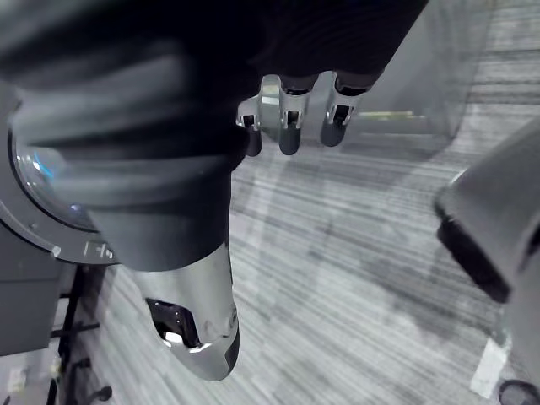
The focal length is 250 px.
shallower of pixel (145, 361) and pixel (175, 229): pixel (175, 229)
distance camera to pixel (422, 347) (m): 0.52
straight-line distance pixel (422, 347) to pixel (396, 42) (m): 0.62
